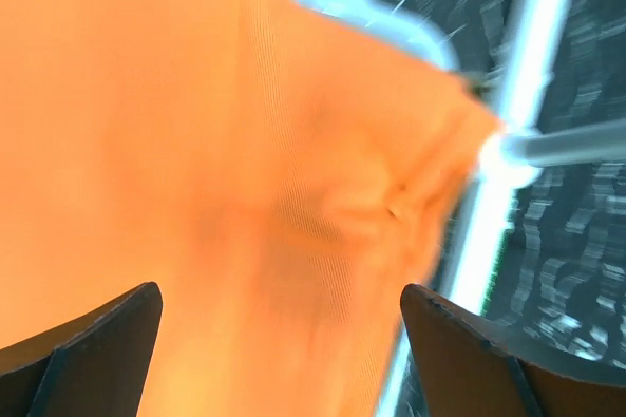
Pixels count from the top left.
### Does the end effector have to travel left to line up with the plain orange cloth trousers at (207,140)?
yes

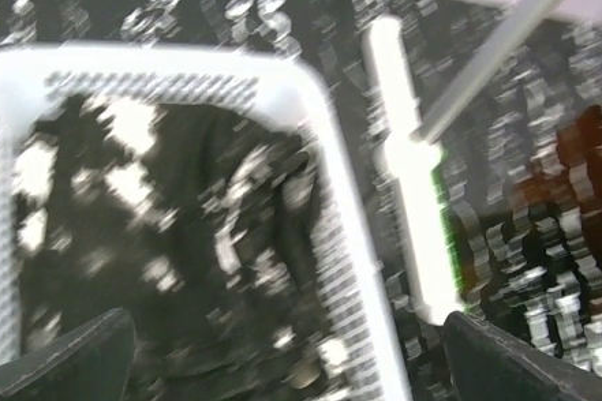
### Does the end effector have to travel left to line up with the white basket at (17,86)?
yes

